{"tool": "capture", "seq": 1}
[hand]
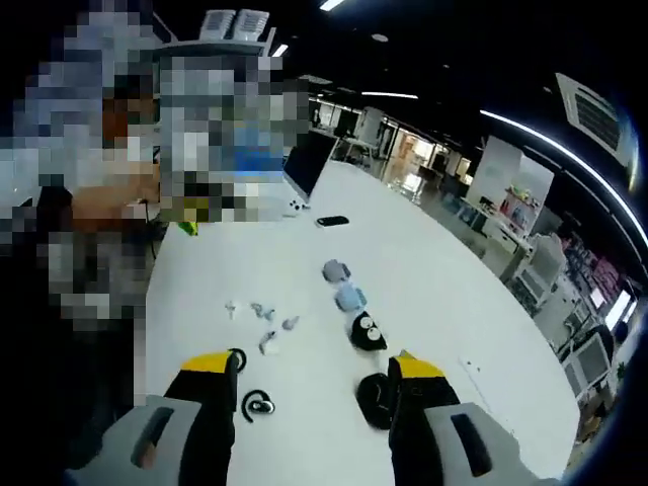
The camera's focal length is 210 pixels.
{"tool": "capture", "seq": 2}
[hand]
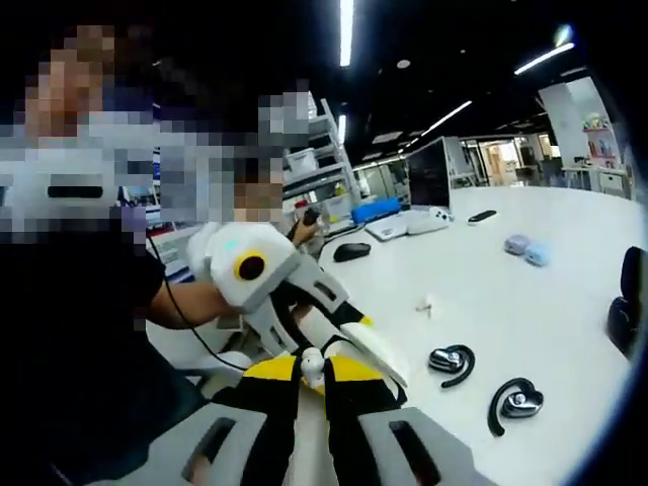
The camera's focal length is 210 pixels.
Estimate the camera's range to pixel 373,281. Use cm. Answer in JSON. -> {"estimate_cm": 36.1}
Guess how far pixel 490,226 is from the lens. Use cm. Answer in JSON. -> {"estimate_cm": 39.1}
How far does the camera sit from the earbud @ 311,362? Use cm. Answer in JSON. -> {"estimate_cm": 11.2}
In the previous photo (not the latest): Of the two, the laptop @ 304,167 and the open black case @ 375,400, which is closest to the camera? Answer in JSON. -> {"estimate": "open black case"}
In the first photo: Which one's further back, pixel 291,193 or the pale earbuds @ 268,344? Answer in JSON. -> {"estimate": "pixel 291,193"}
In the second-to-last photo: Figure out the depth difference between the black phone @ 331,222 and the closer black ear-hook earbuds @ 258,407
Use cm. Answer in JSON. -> {"estimate_cm": 43.8}
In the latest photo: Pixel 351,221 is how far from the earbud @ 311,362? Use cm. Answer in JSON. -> {"estimate_cm": 130.2}
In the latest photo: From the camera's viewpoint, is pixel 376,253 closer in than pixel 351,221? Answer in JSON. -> {"estimate": true}
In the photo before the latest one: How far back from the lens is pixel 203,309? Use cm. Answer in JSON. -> {"estimate_cm": 31.8}
